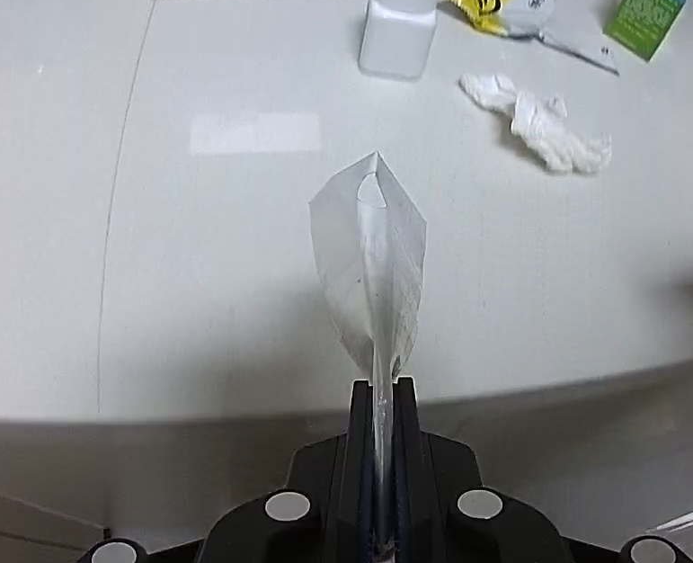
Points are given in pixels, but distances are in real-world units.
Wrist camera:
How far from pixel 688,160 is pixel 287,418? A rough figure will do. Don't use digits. thirty-three centimetres
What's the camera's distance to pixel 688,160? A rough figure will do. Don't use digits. thirty-four centimetres
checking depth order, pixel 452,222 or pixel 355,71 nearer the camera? pixel 452,222
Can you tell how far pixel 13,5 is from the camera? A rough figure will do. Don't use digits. thirty-four centimetres
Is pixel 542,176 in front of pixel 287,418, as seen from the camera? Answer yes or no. no
